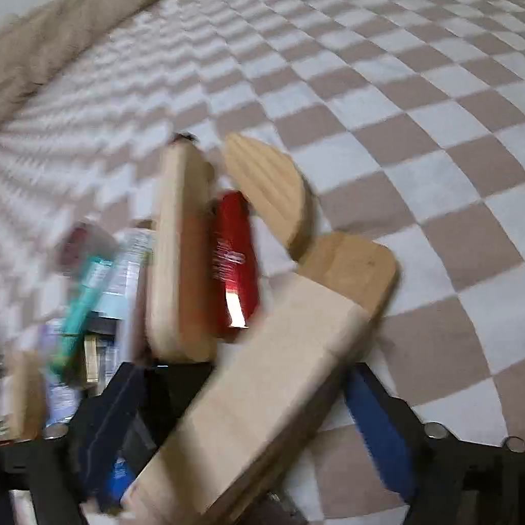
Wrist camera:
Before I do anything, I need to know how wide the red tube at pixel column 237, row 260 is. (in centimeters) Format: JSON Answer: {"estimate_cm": 2.2}
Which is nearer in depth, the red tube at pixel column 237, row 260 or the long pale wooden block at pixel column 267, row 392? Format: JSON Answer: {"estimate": "long pale wooden block"}
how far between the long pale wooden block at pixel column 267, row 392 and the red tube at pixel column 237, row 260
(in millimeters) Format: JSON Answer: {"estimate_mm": 70}
